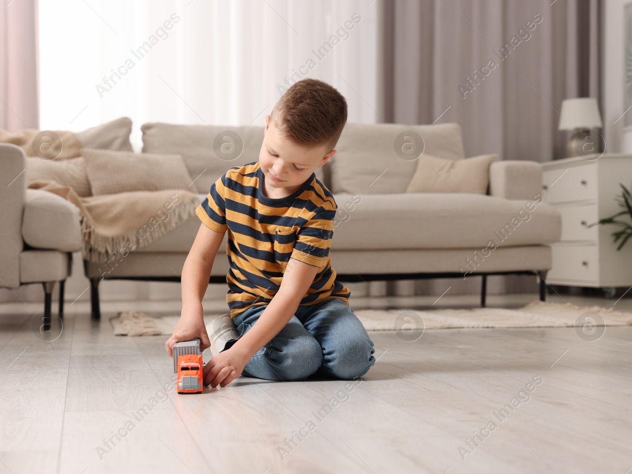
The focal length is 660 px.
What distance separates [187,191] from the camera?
2.64m

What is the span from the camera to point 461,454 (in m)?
0.76

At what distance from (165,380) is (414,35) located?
3.17 m

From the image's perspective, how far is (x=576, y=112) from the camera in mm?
3772

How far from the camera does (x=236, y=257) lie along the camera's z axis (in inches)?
51.0

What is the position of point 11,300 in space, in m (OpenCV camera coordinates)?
(-1.55, 0.32, 3.37)

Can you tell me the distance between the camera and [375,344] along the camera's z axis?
1733 millimetres

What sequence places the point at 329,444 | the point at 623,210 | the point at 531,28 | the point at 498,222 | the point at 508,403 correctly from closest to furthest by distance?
the point at 329,444, the point at 508,403, the point at 498,222, the point at 623,210, the point at 531,28

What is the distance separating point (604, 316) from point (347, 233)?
0.96 meters

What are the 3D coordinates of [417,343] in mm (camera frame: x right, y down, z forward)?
(268, 281, 1744)

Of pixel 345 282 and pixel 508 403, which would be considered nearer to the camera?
pixel 508 403

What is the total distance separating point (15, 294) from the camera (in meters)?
3.30

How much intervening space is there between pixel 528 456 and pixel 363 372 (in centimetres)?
52

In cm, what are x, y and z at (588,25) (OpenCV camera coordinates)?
(173, -135, 418)

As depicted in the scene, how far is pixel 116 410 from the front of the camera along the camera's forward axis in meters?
0.99

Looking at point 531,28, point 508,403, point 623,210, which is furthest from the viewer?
point 531,28

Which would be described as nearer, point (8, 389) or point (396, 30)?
point (8, 389)

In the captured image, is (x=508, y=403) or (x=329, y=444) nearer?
(x=329, y=444)

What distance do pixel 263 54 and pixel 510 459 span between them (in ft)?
10.9

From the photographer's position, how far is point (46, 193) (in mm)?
2135

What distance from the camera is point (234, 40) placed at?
3.73 metres

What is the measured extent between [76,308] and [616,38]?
3433 mm

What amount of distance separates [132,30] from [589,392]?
3.18 meters
